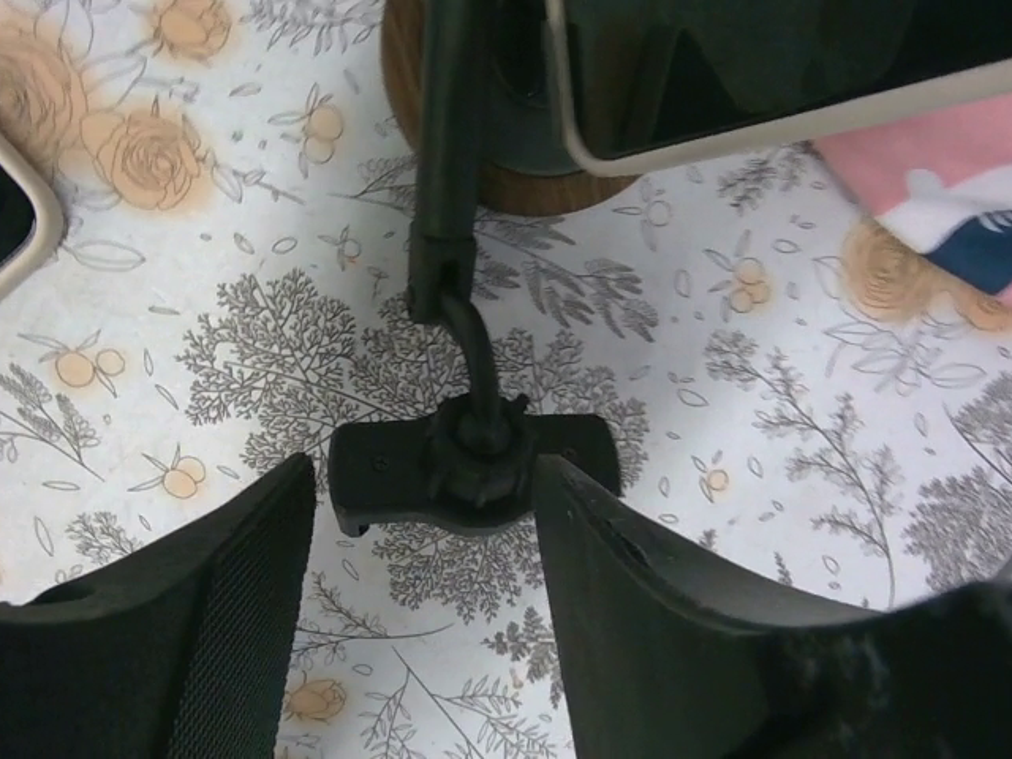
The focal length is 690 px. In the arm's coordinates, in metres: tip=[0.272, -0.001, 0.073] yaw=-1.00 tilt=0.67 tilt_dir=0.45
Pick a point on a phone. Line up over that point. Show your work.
Phone: at (694, 79)
Going straight down, the gripper lands at: (416, 438)
Error right in the picture ≈ 0.044 m
Error up in the picture ≈ 0.075 m
Picture right, in the arm's axes = (cos(yaw), sin(yaw)) = (cos(-1.00), sin(-1.00)) = (0.540, -0.841)
Picture up, in the arm's axes = (-sin(yaw), cos(yaw)) = (0.841, 0.540)
Move = error right × picture right + error up × picture up = 0.044 × (0.540, -0.841) + 0.075 × (0.841, 0.540) = (0.087, 0.003) m
New position = tip + move = (0.272, -0.001) + (0.087, 0.003) = (0.359, 0.002) m
Distance to move = √(0.087² + 0.003²) = 0.087 m
Lined up before moving (within 0.02 m)? 0.087 ≥ 0.02, so no
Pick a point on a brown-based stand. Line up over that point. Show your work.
Brown-based stand: at (513, 193)
Going straight down, the gripper lands at: (416, 438)
Error right in the picture ≈ 0.033 m
Error up in the picture ≈ 0.063 m
Picture right, in the arm's axes = (cos(yaw), sin(yaw)) = (cos(-1.00), sin(-1.00)) = (0.540, -0.841)
Picture up, in the arm's axes = (-sin(yaw), cos(yaw)) = (0.841, 0.540)
Move = error right × picture right + error up × picture up = 0.033 × (0.540, -0.841) + 0.063 × (0.841, 0.540) = (0.071, 0.006) m
New position = tip + move = (0.272, -0.001) + (0.071, 0.006) = (0.343, 0.005) m
Distance to move = √(0.071² + 0.006²) = 0.071 m
Lined up before moving (within 0.02 m)? 0.071 ≥ 0.02, so no
